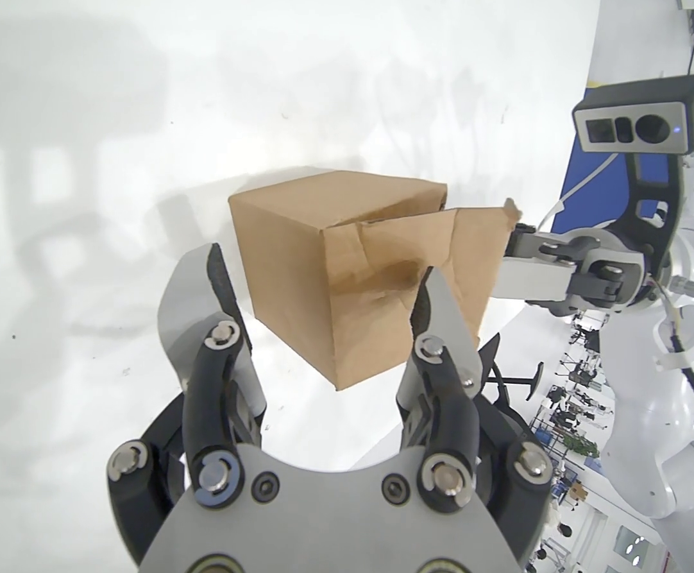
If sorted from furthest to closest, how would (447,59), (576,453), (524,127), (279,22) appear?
1. (576,453)
2. (524,127)
3. (447,59)
4. (279,22)

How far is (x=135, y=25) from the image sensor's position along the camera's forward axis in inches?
4.08

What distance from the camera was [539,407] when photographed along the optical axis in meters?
7.005

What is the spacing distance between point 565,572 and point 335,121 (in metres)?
8.914

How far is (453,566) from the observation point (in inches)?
2.05

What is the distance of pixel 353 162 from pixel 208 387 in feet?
0.582

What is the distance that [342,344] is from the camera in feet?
0.407

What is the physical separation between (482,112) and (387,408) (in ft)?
1.105

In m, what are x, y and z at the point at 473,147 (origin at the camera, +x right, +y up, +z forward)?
(0.127, 0.139, 0.307)

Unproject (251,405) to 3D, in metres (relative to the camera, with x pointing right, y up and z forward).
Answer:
(-0.028, -0.035, 0.090)

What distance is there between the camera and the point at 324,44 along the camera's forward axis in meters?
0.161

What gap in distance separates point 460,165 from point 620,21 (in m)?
4.112

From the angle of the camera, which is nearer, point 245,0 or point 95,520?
point 245,0

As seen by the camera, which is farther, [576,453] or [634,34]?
[576,453]

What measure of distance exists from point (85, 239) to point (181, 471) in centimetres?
10.3

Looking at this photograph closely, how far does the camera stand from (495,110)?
0.311 metres

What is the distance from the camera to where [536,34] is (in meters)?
0.315

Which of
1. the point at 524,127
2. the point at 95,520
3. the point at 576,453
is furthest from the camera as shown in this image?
the point at 576,453

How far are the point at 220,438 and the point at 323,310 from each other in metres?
0.062

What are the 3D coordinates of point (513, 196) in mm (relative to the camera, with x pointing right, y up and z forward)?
(226, 122, 420)

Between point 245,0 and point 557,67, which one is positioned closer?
point 245,0

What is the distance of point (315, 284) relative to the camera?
0.117 m

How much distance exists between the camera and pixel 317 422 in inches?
11.35
